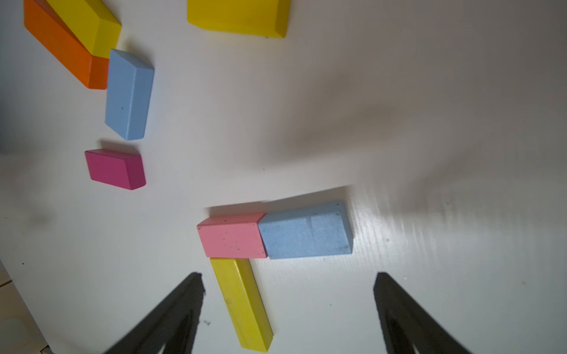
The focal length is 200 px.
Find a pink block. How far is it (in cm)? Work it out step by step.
Location: (117, 168)
Opposite edges: (112, 185), (118, 152)
Size in the image = sqrt((118 - 112)^2 + (185 - 152)^2) = 34 px
True size ≈ 3.2 cm
Distance = focal length * true size / size in the image = 200 * 3.2 / 34 = 18.8 cm
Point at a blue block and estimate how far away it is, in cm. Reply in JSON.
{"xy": [130, 74], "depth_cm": 14.9}
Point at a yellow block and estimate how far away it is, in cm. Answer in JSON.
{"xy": [233, 270], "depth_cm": 16.4}
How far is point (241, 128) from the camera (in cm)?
14.2
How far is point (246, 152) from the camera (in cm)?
14.5
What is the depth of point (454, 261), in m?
0.12
